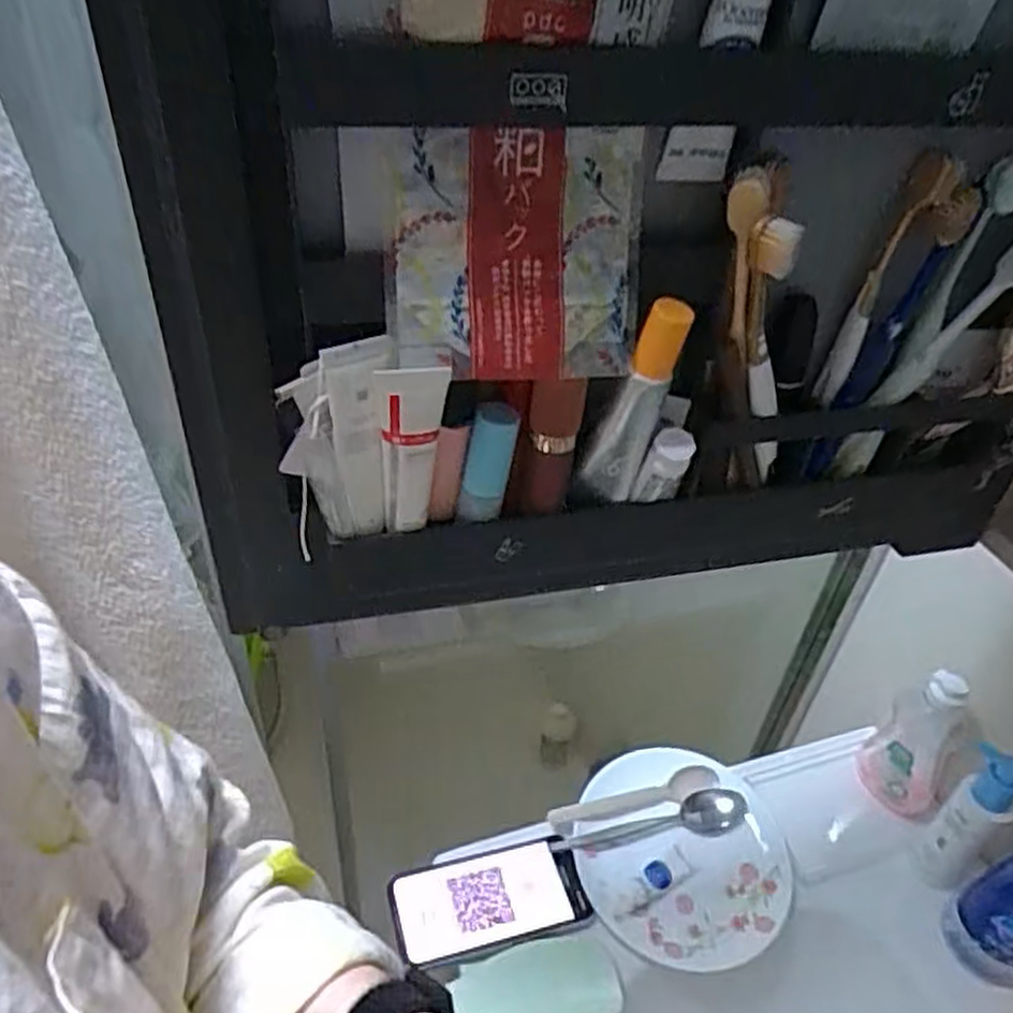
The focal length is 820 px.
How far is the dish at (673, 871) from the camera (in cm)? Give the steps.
Edges: (684, 750), (684, 972)
Real span parallel to the image plane: about 18.9 cm
Span in pixels = 972 - 750 = 222 px
Depth = focal length * real span / span in pixels = 820 * 18.9 / 222 = 69.8 cm
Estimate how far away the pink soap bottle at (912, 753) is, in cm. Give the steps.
Edges: (943, 669), (890, 812)
Real span parallel to the image plane: about 13.3 cm
Span in pixels = sqrt((943 - 890)^2 + (812 - 669)^2) = 153 px
Depth = focal length * real span / span in pixels = 820 * 13.3 / 153 = 71.3 cm
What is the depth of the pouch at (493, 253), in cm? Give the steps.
Edges: (345, 233), (640, 233)
Real span parallel to the image plane: about 11.0 cm
Span in pixels = 640 - 345 = 295 px
Depth = focal length * real span / span in pixels = 820 * 11.0 / 295 = 30.6 cm
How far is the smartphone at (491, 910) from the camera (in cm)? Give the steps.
Edges: (393, 925), (578, 876)
Real span parallel to the image plane: about 15.4 cm
Span in pixels = sqrt((578 - 393)^2 + (925 - 876)^2) = 191 px
Depth = focal length * real span / span in pixels = 820 * 15.4 / 191 = 66.1 cm
